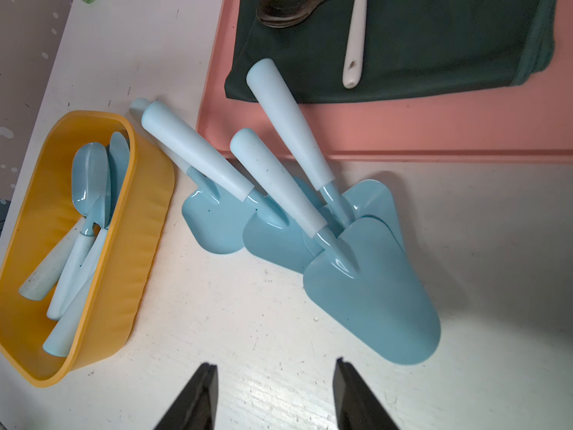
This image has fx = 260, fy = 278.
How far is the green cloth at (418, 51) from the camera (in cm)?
20.7
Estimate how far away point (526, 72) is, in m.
0.163
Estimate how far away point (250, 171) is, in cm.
21.3
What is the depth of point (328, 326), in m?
0.202
